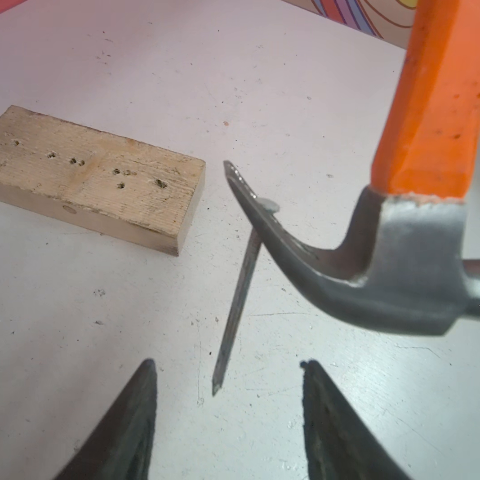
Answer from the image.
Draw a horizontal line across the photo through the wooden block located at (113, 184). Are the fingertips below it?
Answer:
Yes.
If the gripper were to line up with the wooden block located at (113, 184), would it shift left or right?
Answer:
Left, as far as I can tell.
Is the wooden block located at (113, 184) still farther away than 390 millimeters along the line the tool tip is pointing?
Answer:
No.
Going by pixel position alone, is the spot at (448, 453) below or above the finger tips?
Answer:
In the picture, the spot at (448, 453) is below the finger tips.
